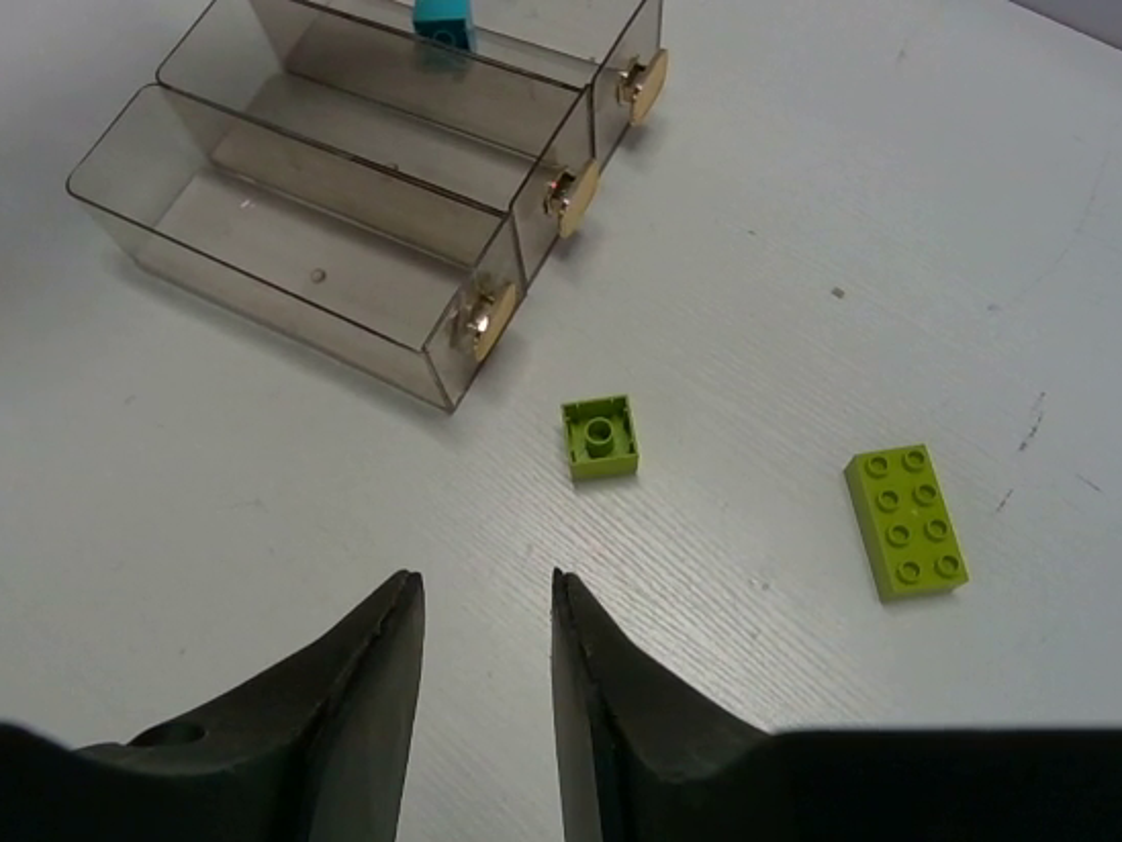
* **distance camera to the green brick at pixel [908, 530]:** 33.7 cm
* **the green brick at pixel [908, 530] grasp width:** 3.5 cm
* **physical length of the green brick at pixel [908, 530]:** 6.4 cm
